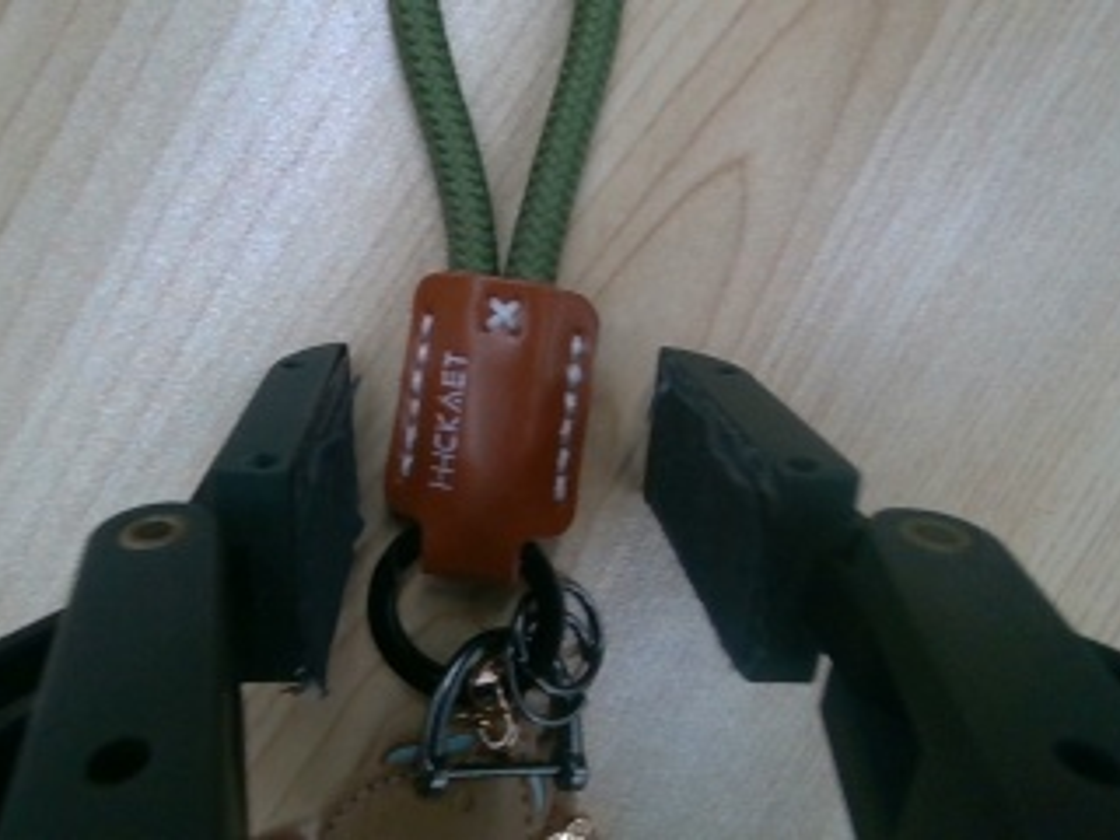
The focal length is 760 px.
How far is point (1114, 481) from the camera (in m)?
0.117
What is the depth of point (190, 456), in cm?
10.8
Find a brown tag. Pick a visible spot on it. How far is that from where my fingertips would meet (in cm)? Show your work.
Where the fingertips would meet: at (522, 433), depth ~ 11.2 cm
Brown tag: at (502, 334), depth ~ 9.8 cm
Forward = object depth - fingertip depth = 9.8 - 11.2 = -1.4 cm
Right of the fingertips ~ -0.4 cm
Down from the fingertips ~ -1.3 cm
Total distance = sqrt(forward**2 + right**2 + down**2) = sqrt((-1.4)**2 + (-0.4)**2 + (-1.3)**2) = 2.0 cm
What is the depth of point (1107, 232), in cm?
11.5
